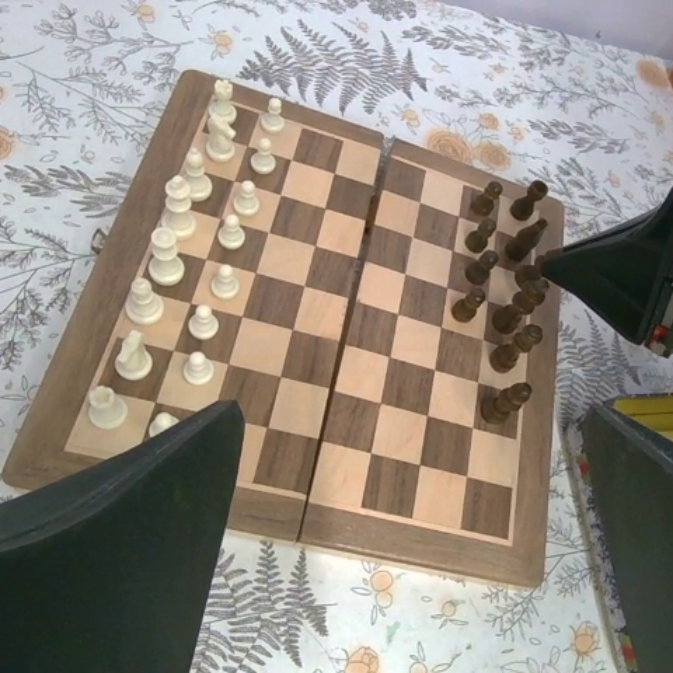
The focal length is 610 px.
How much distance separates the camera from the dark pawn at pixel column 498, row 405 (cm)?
It's 36.5 cm away.
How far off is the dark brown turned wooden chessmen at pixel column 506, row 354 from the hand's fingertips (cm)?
The gap is 23.8 cm.
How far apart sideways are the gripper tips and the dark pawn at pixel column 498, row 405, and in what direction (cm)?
About 4.6 cm to the right, I think.
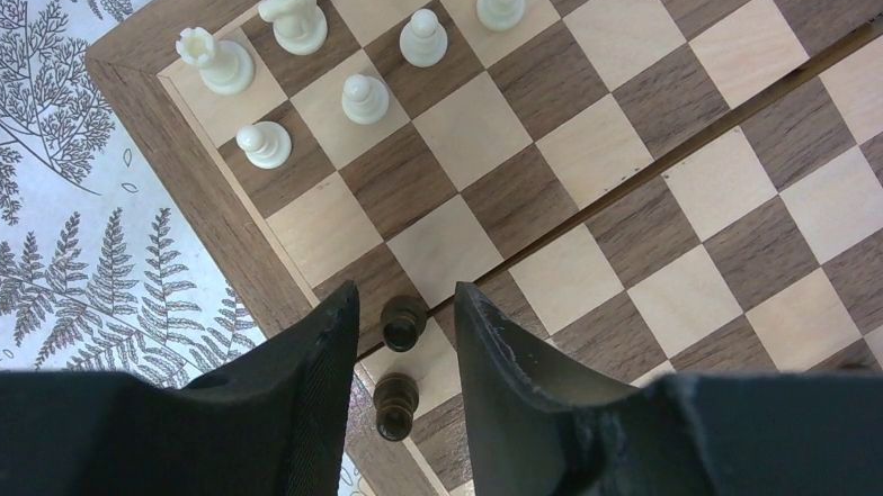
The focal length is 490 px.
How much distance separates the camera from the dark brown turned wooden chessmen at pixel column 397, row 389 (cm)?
It's 16.3 cm away.
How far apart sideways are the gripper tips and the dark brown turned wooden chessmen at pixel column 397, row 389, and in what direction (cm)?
About 0.4 cm to the left, I think.
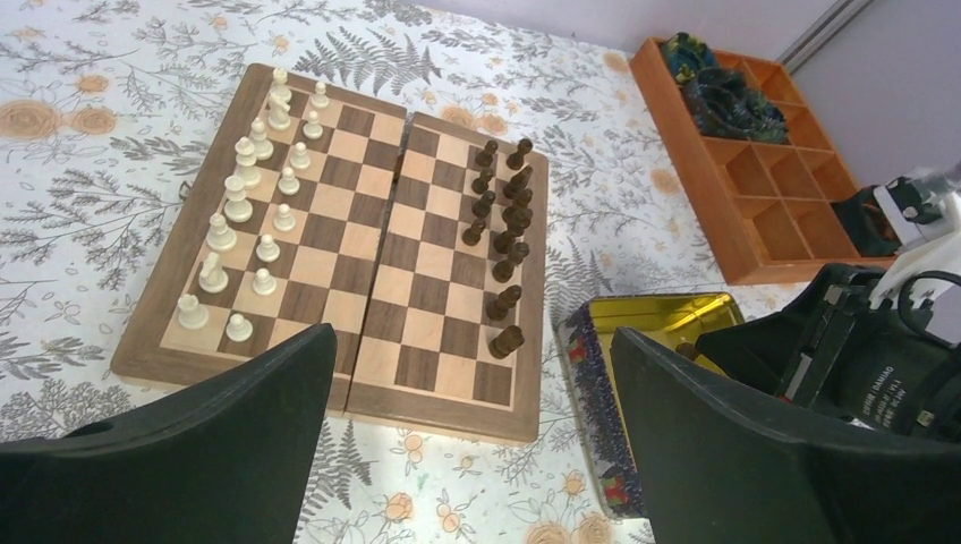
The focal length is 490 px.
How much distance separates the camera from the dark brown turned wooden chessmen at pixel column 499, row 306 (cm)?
It's 38.4 cm away.
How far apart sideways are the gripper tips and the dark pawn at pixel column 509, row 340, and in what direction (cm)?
About 2.1 cm to the right, I think.
